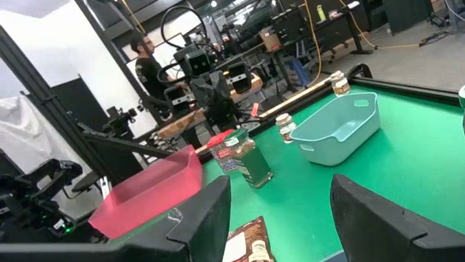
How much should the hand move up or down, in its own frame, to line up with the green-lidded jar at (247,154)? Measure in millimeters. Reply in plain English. The TCP, moving up or down in gripper coordinates to center on the green-lidded jar at (247,154), needs to go 129 mm down.
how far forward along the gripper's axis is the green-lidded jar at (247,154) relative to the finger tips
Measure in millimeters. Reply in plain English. Moving straight along its axis, the tool tip reaches the level of the green-lidded jar at (247,154) after 341 mm.
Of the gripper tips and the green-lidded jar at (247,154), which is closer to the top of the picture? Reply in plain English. The green-lidded jar at (247,154) is nearer the top of the picture than the gripper tips.
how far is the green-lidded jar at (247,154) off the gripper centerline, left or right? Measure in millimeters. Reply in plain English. The left-right offset of the green-lidded jar at (247,154) with respect to the end effector is 35 mm left.
